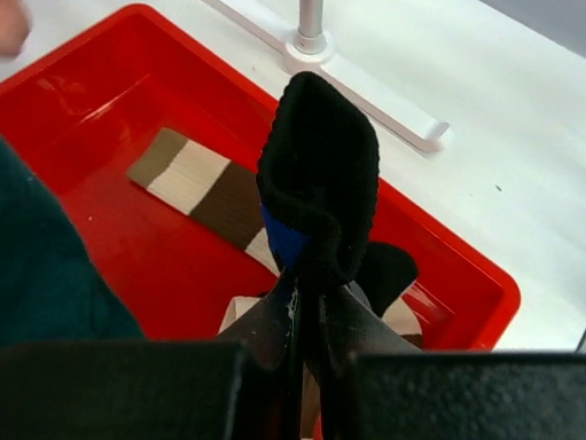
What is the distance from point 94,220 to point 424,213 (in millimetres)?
290

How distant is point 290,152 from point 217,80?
0.310m

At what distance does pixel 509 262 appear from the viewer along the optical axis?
1.357ft

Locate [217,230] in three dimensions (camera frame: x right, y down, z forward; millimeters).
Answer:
(-68, 10, 408)

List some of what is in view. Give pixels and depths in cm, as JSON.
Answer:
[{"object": "red tray", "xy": [79, 102], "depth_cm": 44.2}, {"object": "black sock", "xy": [319, 175], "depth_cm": 13.5}]

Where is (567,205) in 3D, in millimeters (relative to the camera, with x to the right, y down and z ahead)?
(278, -14, 440)

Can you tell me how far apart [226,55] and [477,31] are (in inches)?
12.27

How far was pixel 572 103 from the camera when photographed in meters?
0.497

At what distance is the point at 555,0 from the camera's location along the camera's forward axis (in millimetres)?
567

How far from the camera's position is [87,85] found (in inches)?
17.19

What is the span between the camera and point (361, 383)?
0.034 m

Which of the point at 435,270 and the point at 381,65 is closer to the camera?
the point at 435,270

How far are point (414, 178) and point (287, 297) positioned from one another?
0.370m

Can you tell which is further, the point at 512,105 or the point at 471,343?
the point at 512,105

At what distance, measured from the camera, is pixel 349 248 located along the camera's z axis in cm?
12.2

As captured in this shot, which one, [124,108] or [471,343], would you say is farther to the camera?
[124,108]

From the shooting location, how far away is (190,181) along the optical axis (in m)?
0.426

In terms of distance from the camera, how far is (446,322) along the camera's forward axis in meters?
0.379
